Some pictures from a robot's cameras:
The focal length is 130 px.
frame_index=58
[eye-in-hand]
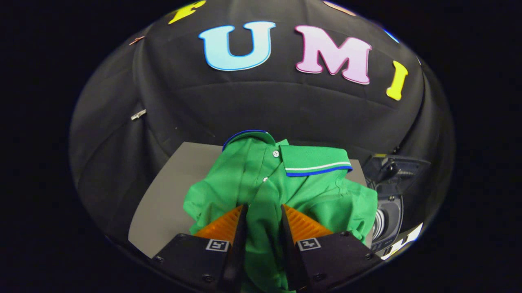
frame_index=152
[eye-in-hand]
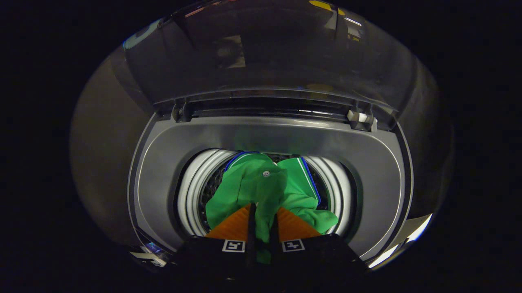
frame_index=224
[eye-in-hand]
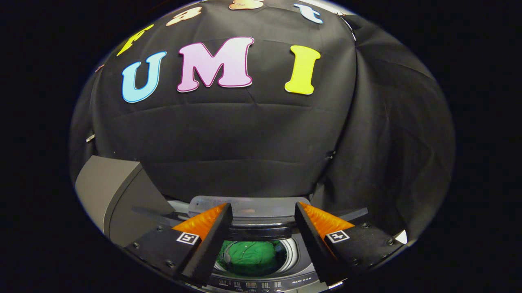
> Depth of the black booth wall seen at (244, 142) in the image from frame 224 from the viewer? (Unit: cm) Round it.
67cm
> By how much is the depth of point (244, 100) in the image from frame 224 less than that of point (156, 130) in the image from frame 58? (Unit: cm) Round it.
10cm
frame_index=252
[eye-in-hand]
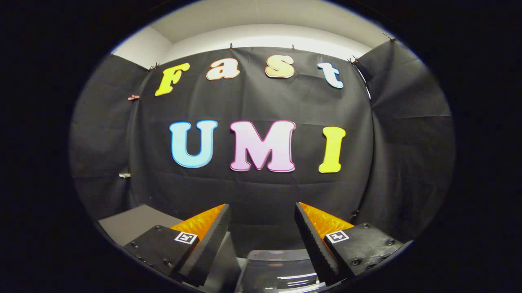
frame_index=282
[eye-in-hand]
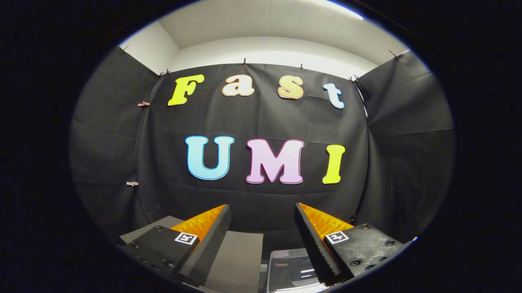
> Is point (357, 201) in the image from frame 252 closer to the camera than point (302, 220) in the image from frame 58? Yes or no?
no
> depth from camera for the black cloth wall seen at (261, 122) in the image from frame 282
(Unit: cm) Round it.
82cm
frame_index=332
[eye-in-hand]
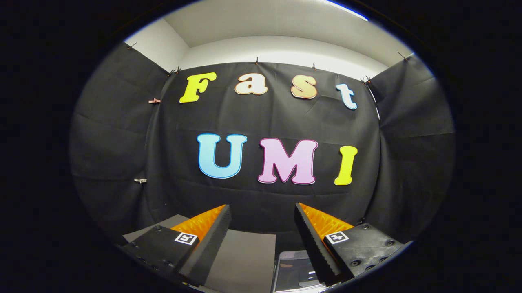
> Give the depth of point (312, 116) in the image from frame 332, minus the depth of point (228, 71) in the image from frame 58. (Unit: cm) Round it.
36cm
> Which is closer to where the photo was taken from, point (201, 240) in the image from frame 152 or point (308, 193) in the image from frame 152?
point (201, 240) in the image from frame 152
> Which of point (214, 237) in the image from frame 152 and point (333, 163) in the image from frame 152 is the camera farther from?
point (333, 163) in the image from frame 152
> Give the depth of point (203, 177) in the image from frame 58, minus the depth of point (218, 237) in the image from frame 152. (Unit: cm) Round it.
14cm
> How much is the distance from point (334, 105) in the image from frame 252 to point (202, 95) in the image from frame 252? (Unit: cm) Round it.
84cm
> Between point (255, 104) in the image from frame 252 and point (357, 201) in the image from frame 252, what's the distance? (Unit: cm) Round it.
103cm
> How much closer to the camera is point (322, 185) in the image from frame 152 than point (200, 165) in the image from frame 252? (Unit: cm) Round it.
54cm
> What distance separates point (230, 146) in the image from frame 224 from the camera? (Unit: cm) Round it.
67cm
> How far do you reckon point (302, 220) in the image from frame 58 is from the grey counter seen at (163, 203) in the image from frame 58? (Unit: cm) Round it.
22cm
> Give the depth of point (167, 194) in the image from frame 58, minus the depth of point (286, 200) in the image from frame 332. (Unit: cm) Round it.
-59cm
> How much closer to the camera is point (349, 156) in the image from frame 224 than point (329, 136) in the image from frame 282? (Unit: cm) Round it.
15cm
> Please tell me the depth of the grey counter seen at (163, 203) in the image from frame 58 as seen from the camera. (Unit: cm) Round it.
16cm
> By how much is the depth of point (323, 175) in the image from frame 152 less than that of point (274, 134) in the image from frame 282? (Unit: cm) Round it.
66cm
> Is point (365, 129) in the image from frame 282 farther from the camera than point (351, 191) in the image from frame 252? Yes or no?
yes
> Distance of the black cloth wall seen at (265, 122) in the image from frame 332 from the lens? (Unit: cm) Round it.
81cm
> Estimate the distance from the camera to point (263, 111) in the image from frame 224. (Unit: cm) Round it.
60cm
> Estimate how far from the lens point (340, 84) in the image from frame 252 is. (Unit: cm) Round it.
72cm
